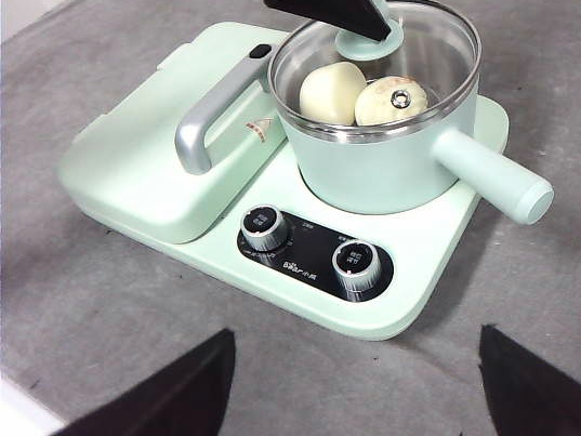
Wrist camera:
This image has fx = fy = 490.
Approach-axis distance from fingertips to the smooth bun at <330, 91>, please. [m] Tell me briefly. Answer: It's 0.29 meters.
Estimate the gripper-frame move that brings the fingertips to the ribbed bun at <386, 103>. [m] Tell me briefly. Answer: The move is 0.02 meters to the right, 0.03 meters up and 0.25 meters forward.
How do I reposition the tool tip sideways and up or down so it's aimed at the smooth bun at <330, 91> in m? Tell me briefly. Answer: 0.02 meters to the left and 0.03 meters up should do it.
